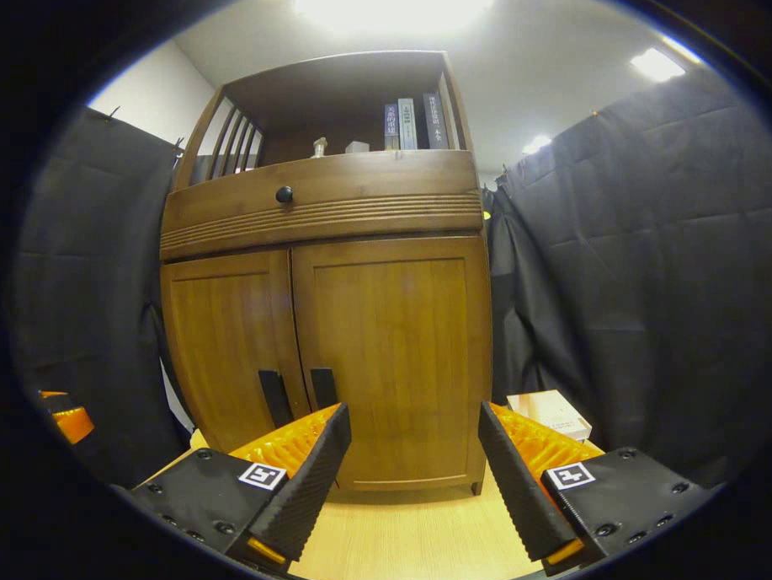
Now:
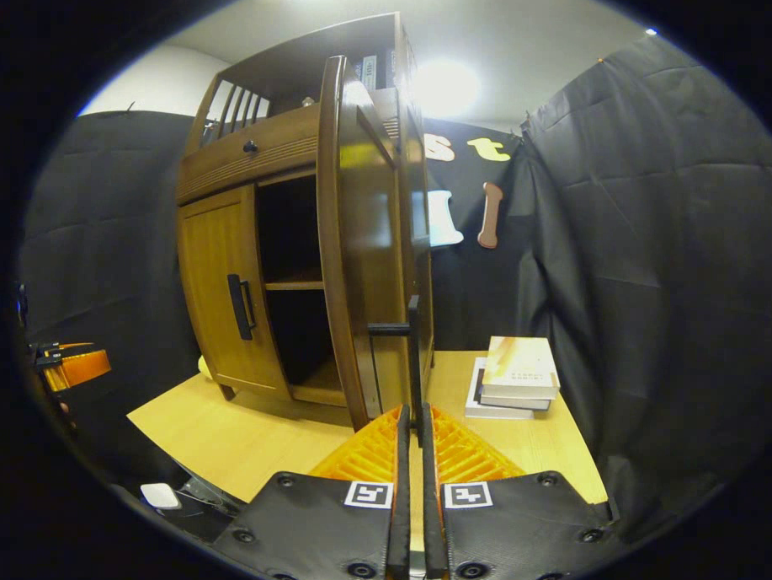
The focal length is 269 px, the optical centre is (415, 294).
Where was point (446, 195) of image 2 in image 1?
hidden
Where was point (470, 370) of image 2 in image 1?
hidden
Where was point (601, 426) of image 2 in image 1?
hidden
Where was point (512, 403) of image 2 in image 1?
hidden
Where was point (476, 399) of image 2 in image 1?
hidden
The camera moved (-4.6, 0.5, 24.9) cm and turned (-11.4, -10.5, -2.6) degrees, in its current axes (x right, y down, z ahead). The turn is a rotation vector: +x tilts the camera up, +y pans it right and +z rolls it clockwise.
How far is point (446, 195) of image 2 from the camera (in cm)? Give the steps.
Match in image 1: hidden, so can't triangulate
Depth by eye ≈ 43.6 cm
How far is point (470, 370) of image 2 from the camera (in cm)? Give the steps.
Match in image 1: hidden, so can't triangulate
Depth by eye ≈ 36.1 cm
